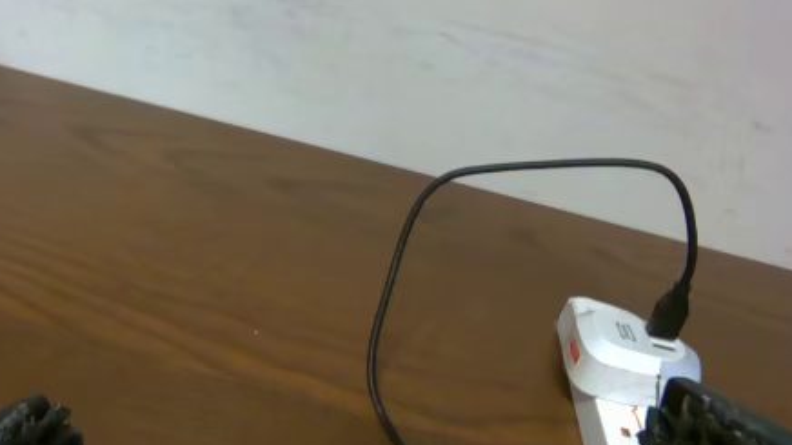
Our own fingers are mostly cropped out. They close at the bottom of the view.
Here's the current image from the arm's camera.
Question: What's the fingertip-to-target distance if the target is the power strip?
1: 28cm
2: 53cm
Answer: 1

